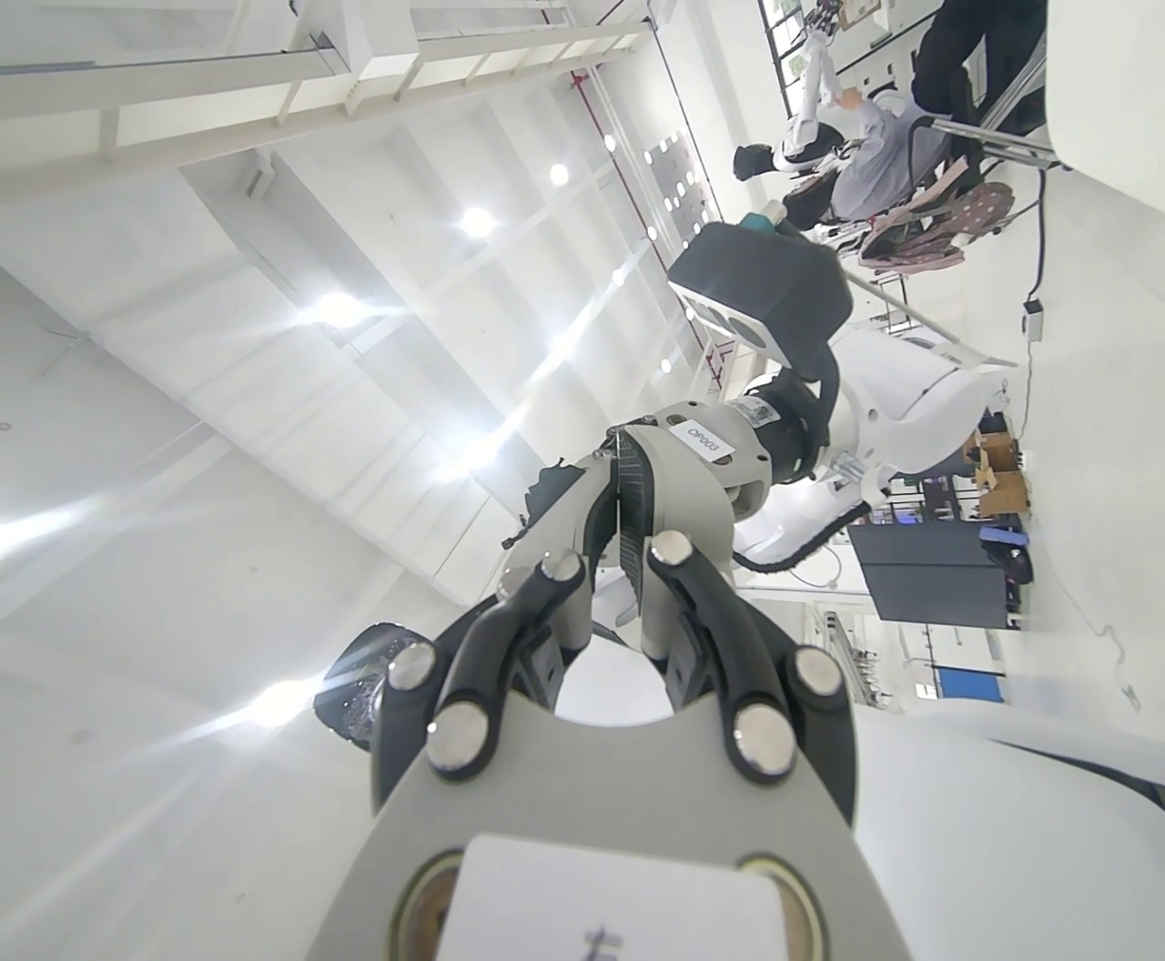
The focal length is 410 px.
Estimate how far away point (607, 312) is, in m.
6.74
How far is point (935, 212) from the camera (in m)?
1.79
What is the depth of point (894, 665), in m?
6.42
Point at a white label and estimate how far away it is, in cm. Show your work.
Location: (523, 899)
Opposite edges: (453, 898), (778, 898)
Apparent span = 778 - 453 = 325 px
Real span ~ 3.7 cm
Depth = focal length * real span / apparent span = 410 * 3.7 / 325 = 4.7 cm
